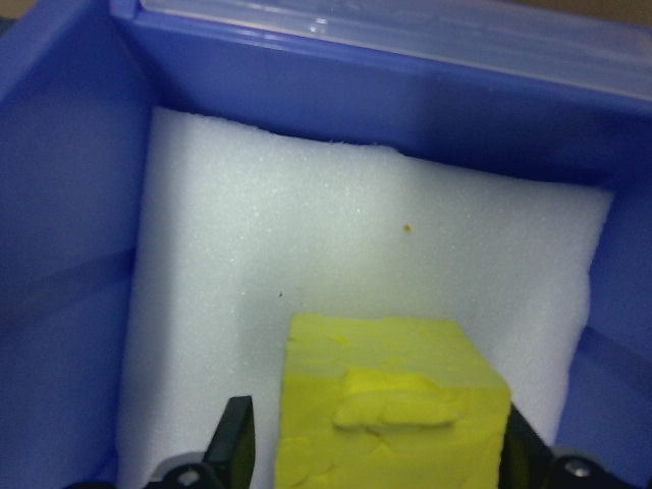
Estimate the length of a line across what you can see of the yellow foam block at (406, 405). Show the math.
Actual size: about 6.1 cm
Opposite edges: (280, 400), (510, 410)
Size in the image = sqrt((510 - 280)^2 + (410 - 400)^2) = 230 px
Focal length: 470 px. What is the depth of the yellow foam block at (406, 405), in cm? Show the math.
Depth = focal length * actual size / size in the image = 470 * 6.1 / 230 = 12.5 cm
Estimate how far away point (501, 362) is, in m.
0.188
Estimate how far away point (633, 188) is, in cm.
17.0
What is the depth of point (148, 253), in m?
0.181
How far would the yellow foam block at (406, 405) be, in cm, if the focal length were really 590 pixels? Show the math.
Depth = focal length * actual size / size in the image = 590 * 6.1 / 230 = 15.6 cm
